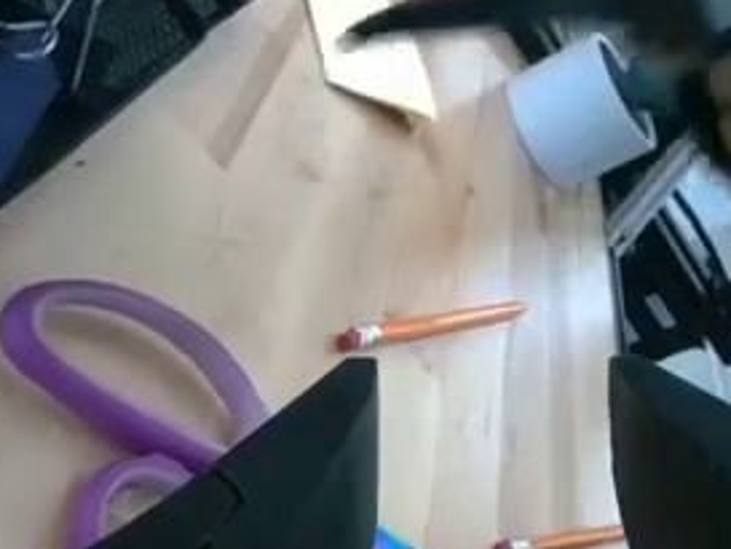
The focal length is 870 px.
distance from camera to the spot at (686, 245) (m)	0.885
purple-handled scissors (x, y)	(132, 397)
